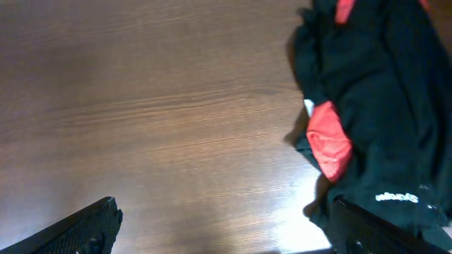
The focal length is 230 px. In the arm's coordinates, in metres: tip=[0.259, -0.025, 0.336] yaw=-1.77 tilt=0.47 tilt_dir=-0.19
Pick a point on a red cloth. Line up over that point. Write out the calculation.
Red cloth: at (330, 143)
Going straight down, the gripper lands at: (225, 152)
Offset right in the image ≈ 0.189 m
Offset up in the image ≈ 0.020 m
Image right, in the arm's axes = (cos(yaw), sin(yaw)) = (cos(-1.77), sin(-1.77)) = (-0.198, -0.980)
Image up, in the arm's axes = (-sin(yaw), cos(yaw)) = (0.980, -0.198)
Move = offset right · image right + offset up · image up = 0.189 · (-0.198, -0.980) + 0.020 · (0.980, -0.198) = (-0.018, -0.189) m
Target = tip + move = (0.259, -0.025) + (-0.018, -0.189) = (0.241, -0.214) m
Length of the move = √((-0.018)² + (-0.189)²) = 0.190 m
Lined up to begin with (within 0.02 m)? 0.190 ≥ 0.02, so no
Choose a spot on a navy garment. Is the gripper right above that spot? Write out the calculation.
Navy garment: at (372, 64)
Going straight down, the gripper lands at: (225, 152)
Offset right in the image ≈ 0.258 m
Offset up in the image ≈ 0.160 m
Image right, in the arm's axes = (cos(yaw), sin(yaw)) = (cos(-1.77), sin(-1.77)) = (-0.198, -0.980)
Image up, in the arm's axes = (-sin(yaw), cos(yaw)) = (0.980, -0.198)
Move = offset right · image right + offset up · image up = 0.258 · (-0.198, -0.980) + 0.160 · (0.980, -0.198) = (0.106, -0.285) m
Target = tip + move = (0.259, -0.025) + (0.106, -0.285) = (0.365, -0.310) m
Length of the move = √(0.106² + (-0.285)²) = 0.304 m
Lined up (within 0.02 m)? 0.304 ≥ 0.02, so no
